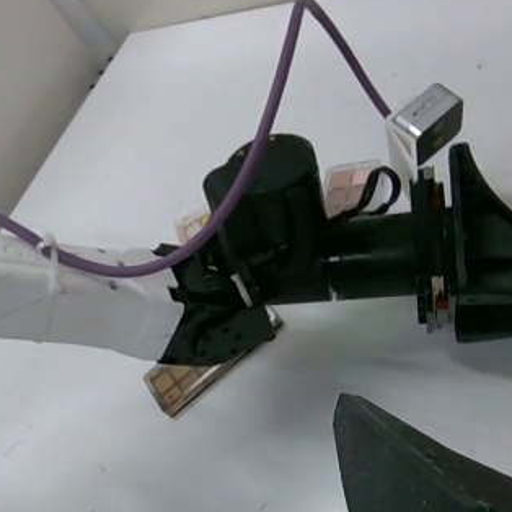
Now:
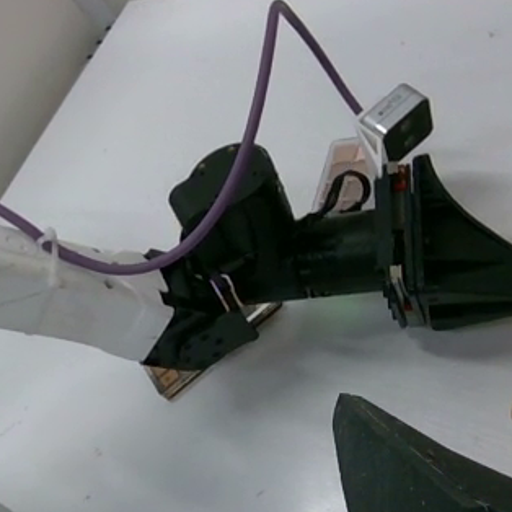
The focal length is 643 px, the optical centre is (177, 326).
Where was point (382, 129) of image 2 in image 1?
moved
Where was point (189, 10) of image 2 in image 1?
[189, 42]
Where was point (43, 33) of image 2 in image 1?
[46, 64]
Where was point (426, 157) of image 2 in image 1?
moved
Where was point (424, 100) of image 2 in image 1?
moved
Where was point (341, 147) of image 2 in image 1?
[337, 172]
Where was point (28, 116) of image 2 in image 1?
[32, 143]
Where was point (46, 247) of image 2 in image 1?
moved
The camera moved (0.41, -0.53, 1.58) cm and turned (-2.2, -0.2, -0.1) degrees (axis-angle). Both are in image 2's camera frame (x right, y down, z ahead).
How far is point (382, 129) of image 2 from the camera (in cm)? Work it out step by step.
Match in image 1: it moved, so can't triangulate
Depth by eye ≈ 42.3 cm
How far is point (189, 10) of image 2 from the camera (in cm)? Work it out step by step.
Match in image 1: (189, 42)
Lens distortion: small
Without the rotation = (189, 42) rotated by (2.2, 0.2, 0.1) degrees = (192, 12)
Parallax in x = 192 − 189 = 3 px, too small to triangulate
Depth by eye ≈ 85.1 cm
